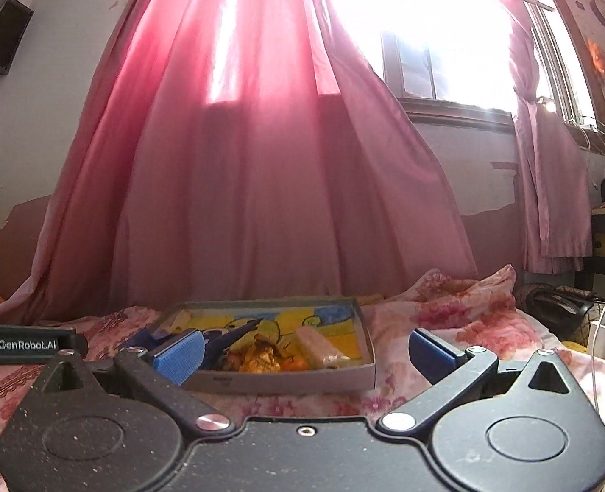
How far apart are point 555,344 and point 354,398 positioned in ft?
1.19

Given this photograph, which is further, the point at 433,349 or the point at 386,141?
the point at 386,141

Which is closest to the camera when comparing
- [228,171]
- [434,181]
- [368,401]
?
[368,401]

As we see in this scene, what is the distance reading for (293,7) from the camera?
685 mm

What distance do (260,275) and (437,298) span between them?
433 millimetres

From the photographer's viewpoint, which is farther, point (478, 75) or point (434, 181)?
point (478, 75)

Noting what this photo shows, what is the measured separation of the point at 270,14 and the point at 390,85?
38.7 cm

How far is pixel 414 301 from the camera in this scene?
0.56 meters

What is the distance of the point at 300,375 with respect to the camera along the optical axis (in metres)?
0.35

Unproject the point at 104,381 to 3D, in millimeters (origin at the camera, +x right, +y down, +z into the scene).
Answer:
(-59, 40, 74)

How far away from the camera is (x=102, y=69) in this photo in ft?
1.82

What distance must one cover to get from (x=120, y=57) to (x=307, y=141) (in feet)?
1.74

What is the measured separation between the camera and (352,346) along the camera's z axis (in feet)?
1.53

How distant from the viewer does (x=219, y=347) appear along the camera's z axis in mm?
417

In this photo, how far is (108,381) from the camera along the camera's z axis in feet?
0.25

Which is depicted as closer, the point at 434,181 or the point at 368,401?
the point at 368,401

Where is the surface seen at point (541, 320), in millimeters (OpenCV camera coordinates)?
(534, 162, 546)

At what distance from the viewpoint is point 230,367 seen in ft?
1.30

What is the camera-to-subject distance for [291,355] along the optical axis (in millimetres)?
429

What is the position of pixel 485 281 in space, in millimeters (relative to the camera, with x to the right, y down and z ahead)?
(349, 65, 530)

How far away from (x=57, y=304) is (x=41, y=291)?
0.06 meters

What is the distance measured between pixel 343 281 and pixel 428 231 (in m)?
0.27

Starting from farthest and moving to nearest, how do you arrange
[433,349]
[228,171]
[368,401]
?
1. [228,171]
2. [368,401]
3. [433,349]
